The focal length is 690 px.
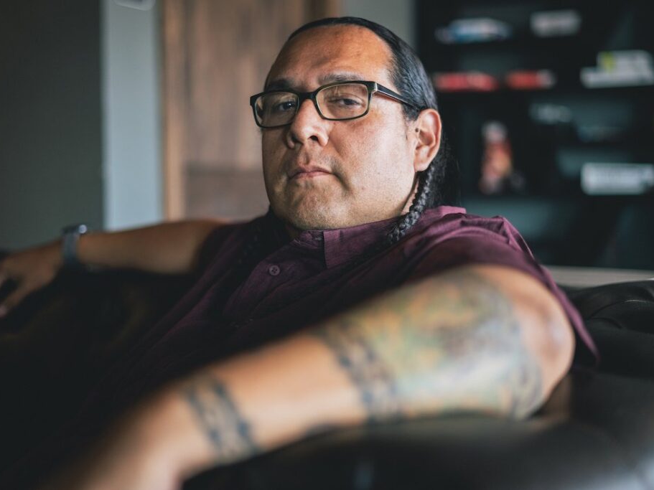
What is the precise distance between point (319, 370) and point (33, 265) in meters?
1.14

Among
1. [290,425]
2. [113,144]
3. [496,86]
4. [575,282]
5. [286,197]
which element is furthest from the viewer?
[496,86]

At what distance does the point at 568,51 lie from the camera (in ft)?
15.3

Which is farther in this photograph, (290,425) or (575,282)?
(575,282)

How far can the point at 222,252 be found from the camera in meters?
1.34

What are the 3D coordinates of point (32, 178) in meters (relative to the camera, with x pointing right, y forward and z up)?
(-1.49, 3.45, 0.34)

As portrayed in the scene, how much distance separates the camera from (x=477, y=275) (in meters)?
0.72

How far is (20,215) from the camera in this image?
3.51 meters

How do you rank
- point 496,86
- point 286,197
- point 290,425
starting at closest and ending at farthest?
point 290,425 → point 286,197 → point 496,86

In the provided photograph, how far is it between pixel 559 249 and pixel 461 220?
13.4ft

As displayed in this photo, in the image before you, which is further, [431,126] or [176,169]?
[176,169]

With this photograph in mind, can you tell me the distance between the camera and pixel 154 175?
3433 mm

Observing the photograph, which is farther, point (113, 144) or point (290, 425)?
point (113, 144)

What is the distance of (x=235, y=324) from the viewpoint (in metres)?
1.15

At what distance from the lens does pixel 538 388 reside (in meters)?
0.69

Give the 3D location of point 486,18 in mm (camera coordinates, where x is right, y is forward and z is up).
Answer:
(1148, 4970, 1635)

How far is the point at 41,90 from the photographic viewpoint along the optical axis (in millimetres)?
3373

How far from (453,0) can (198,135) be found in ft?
7.62

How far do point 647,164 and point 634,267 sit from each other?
2.27 ft

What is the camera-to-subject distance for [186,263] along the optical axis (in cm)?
149

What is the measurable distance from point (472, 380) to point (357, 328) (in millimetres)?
121

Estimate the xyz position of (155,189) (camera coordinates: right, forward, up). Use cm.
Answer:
(-86, 345, 28)

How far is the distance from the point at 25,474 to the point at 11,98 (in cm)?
291
